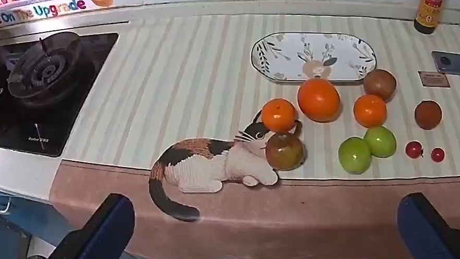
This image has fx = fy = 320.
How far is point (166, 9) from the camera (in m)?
0.85
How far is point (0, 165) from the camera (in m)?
0.56
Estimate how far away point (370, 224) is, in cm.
48.3
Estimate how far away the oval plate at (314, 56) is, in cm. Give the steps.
True span ≈ 28.9 cm
Edge pixels: (250, 57), (378, 59)
Span in the image = sqrt((378 - 250)^2 + (59 - 57)^2) = 128 px
Distance = focal length * true span / span in the image = 320 * 28.9 / 128 = 72.2 cm
